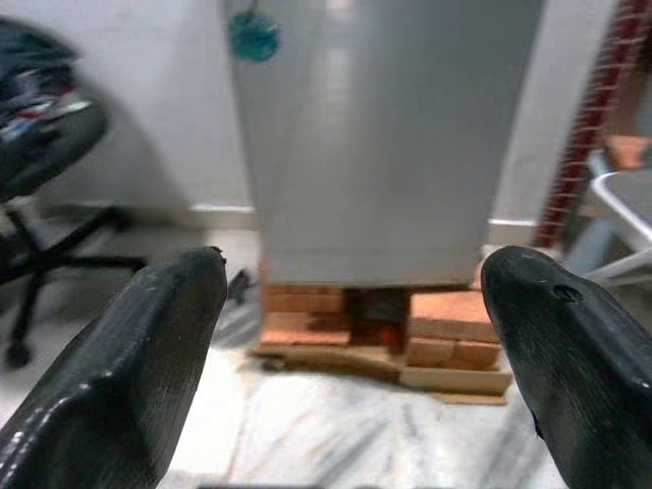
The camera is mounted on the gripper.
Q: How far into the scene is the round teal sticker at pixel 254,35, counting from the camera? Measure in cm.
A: The depth is 59.1 centimeters.
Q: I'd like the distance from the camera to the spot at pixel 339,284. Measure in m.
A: Its depth is about 0.879 meters.
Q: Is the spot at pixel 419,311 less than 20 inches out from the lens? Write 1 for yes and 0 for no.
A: 0
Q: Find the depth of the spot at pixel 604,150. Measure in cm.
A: That's 104.0 centimeters.
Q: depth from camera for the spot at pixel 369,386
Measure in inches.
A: Depth: 36.4 inches.
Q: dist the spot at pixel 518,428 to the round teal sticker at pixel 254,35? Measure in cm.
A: approx 88.1 centimeters
